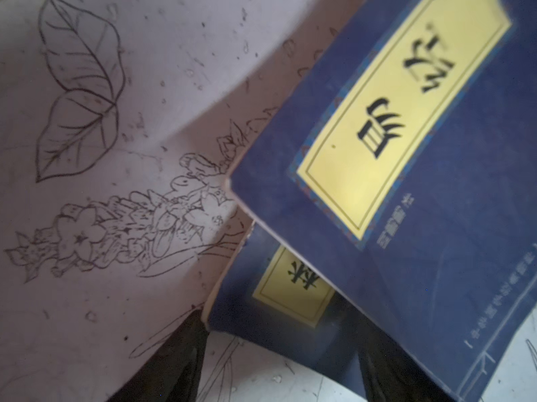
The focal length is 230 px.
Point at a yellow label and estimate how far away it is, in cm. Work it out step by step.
Position in the image: (392, 106)
Opposite edges: (362, 74), (434, 124)
Size in pixels = √((434 − 362)² + (124 − 74)²) = 88 px
Physical size ≈ 2.9 cm
Depth = focal length × physical size ÷ size in pixels = 230 × 2.9 ÷ 88 = 7.6 cm
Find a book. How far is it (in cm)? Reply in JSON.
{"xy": [426, 172], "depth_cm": 7.6}
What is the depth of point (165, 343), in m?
0.073
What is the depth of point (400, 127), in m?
0.073
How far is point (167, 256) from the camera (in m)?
0.095
